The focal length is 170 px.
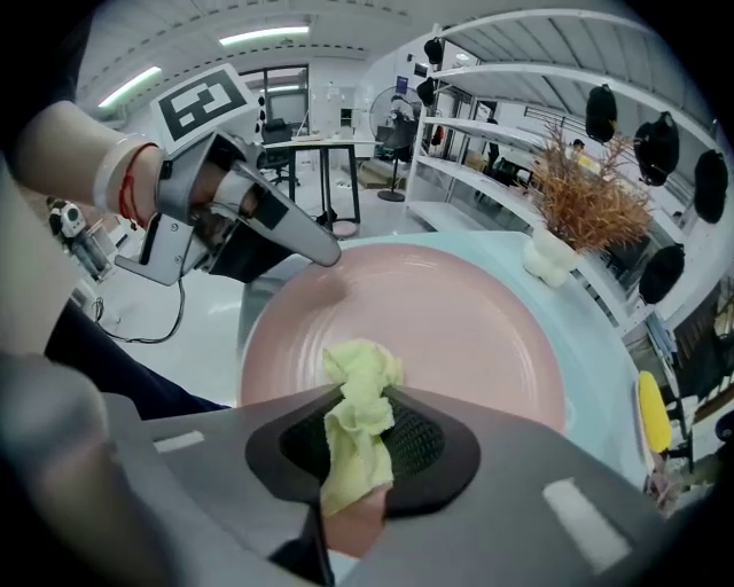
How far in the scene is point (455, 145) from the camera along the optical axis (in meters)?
3.444

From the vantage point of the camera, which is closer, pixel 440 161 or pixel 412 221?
pixel 440 161

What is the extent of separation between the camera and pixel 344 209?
1835mm

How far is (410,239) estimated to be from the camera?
0.255 meters

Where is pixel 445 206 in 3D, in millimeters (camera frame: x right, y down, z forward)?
(895, -997, 1694)

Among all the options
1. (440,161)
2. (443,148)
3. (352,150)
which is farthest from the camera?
(443,148)

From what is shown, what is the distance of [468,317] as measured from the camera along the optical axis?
158 millimetres

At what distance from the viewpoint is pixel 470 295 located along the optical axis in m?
0.168

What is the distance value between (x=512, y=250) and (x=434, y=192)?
2335 mm

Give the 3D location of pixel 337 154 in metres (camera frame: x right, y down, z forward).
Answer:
(-0.594, -3.110, 3.123)

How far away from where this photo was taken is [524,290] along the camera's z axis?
0.206 metres

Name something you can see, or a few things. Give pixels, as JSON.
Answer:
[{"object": "white vase", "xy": [552, 258]}]

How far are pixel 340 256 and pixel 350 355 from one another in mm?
84

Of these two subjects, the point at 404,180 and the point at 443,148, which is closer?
the point at 404,180

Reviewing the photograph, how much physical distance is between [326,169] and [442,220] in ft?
3.532

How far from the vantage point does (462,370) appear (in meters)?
0.128

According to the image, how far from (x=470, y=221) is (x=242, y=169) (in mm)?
1921

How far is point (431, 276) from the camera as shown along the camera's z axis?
0.590ft
